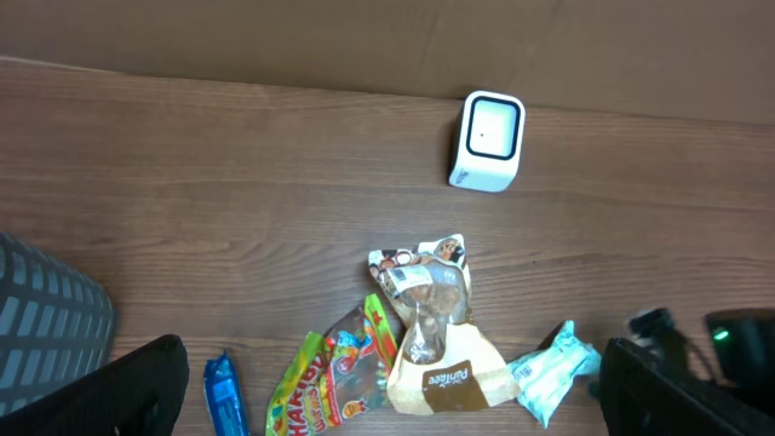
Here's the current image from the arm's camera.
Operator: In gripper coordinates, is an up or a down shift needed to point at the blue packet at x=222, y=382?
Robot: Down
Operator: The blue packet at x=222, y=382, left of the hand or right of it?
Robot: Left
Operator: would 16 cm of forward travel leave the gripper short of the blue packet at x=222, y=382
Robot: Yep
